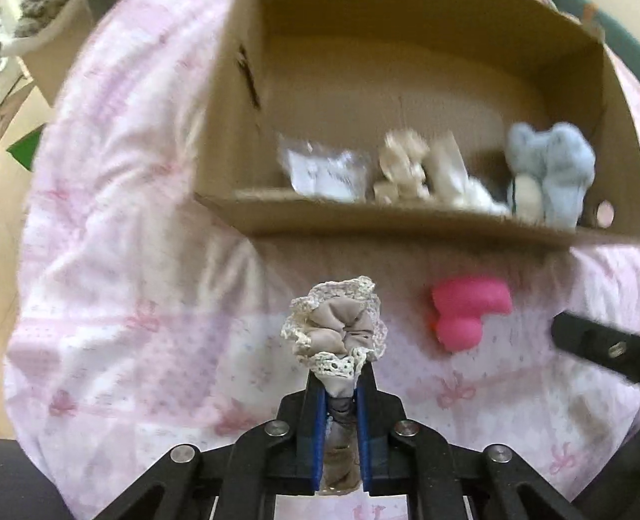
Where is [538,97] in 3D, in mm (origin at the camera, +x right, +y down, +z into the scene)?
(214, -173, 221)

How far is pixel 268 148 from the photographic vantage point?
0.205 m

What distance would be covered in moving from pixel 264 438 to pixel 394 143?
0.166 metres

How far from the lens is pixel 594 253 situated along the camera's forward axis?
0.200 m

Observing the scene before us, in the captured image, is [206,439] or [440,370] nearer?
[206,439]

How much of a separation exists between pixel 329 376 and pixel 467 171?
0.190 meters

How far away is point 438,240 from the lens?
19.5cm

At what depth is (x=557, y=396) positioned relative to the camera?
0.483 ft

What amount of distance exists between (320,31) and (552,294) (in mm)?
280

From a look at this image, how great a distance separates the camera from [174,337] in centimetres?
16.1

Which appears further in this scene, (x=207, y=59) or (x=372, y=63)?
(x=207, y=59)

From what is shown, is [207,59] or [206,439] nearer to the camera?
[206,439]

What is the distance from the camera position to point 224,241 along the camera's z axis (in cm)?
18.8

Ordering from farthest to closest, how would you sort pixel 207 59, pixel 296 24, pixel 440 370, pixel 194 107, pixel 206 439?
pixel 207 59
pixel 194 107
pixel 296 24
pixel 440 370
pixel 206 439

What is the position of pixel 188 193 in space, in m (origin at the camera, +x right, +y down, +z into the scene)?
(-0.087, -0.045, 0.188)

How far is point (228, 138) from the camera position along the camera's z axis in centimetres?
13.2

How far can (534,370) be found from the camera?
16.0 cm

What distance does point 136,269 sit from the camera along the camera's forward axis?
0.172 m

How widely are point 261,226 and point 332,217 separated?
0.046 m

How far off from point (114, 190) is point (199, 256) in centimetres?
10.2

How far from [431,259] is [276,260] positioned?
0.099 metres

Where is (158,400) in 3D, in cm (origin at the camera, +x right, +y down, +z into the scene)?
(-9.6, 7.9, 14.7)

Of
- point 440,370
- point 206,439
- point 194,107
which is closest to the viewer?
point 206,439
